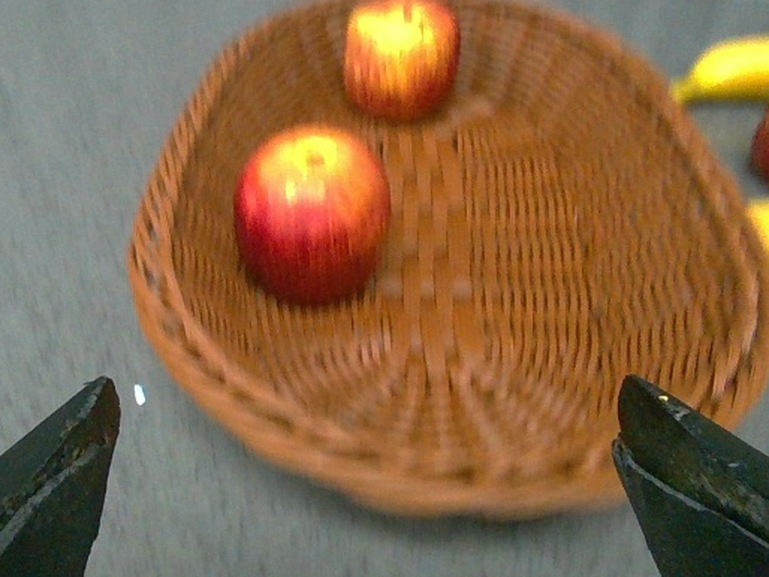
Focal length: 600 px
1. How far is it from the fingertips to the red-and-yellow apple at (311,196)? Report lengths in inches. Leave out the unit.
5.6
2. What side-to-side motion aligns the claw with the banana at (738,69)? Report lengths in inches. Leave out the unit. Count right as positive.
+11.1
3. Checking: how far is the banana at (738,69) from my camera right now? Report lengths in inches. Leave out the unit.
15.5
